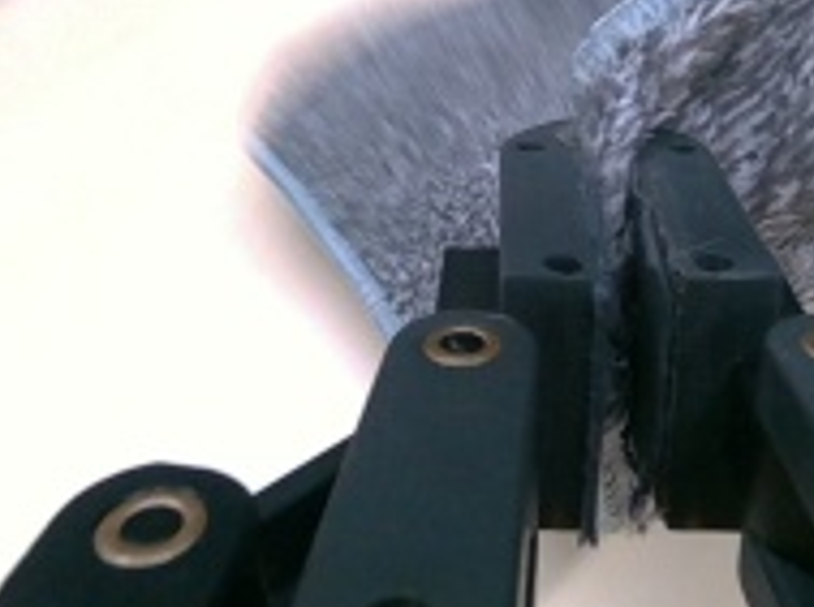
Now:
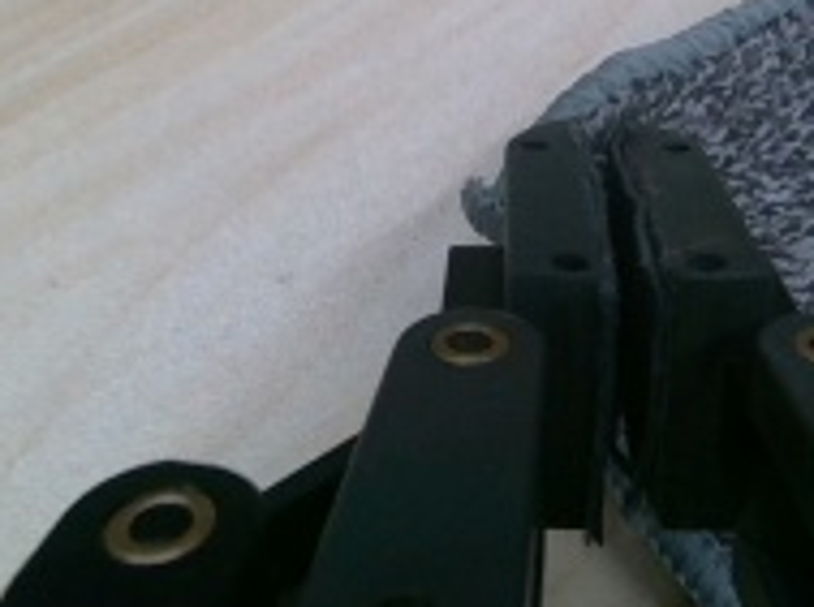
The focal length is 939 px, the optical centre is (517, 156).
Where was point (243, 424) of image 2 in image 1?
[123, 384]
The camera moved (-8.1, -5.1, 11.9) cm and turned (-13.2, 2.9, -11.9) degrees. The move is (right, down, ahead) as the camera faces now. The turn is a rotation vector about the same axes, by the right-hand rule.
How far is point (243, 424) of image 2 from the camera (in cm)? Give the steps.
Match in image 1: (123, 384)
Lens distortion: small
Corrected for the turn = (123, 384) rotated by (13.2, -2.9, 11.9) degrees = (57, 77)
Shift in y = 77 - 424 = -347 px
Pixels from centre = 77 - 156 = -79 px
Depth = (focal length · move down - pixels from centre · move ahead) / shift = (939 · (-5.1) - (-79) · 11.9) / (-347) = (-4788.9 - (-940.1)) / (-347) = -3848.8 / (-347) = 11.1 cm
